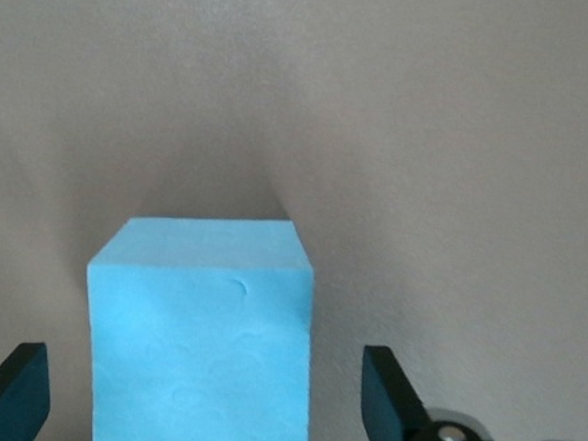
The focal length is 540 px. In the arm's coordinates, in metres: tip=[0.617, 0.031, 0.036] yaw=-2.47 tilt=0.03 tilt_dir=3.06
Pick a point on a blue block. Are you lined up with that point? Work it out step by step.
Blue block: pixel (201, 299)
Going straight down, the gripper lands at: (204, 376)
Offset right in the picture ≈ 0.000 m
Offset up in the picture ≈ 0.029 m
Picture right, in the arm's axes = (cos(yaw), sin(yaw)) = (cos(-2.47), sin(-2.47)) = (-0.783, -0.622)
Picture up, in the arm's axes = (-sin(yaw), cos(yaw)) = (0.622, -0.783)
Move = offset right × picture right + offset up × picture up = 0.000 × (-0.783, -0.622) + 0.029 × (0.622, -0.783) = (0.018, -0.023) m
New position = tip + move = (0.617, 0.031) + (0.018, -0.023) = (0.635, 0.008) m
Length of the move = √(0.018² + (-0.023)²) = 0.029 m
Lined up (within 0.02 m)? 0.029 ≥ 0.02, so no
